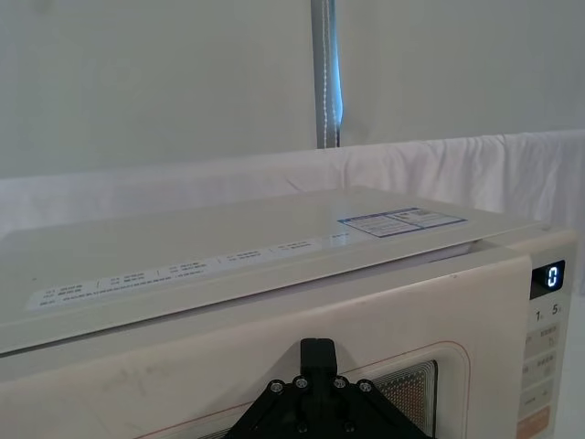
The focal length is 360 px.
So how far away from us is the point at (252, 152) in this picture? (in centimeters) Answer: Seen from the camera, the point at (252, 152) lies at a depth of 77.7 cm.
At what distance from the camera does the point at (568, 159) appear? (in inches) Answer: Measured from the camera, the point at (568, 159) is 30.3 in away.
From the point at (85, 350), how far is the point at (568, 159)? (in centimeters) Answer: In the real scene, the point at (85, 350) and the point at (568, 159) are separated by 93.0 cm, point to point.
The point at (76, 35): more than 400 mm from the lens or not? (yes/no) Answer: Yes.
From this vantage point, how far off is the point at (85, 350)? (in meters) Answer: From where the picture was taken, the point at (85, 350) is about 0.162 m away.
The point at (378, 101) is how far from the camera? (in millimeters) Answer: The range from the camera to the point at (378, 101) is 867 mm.
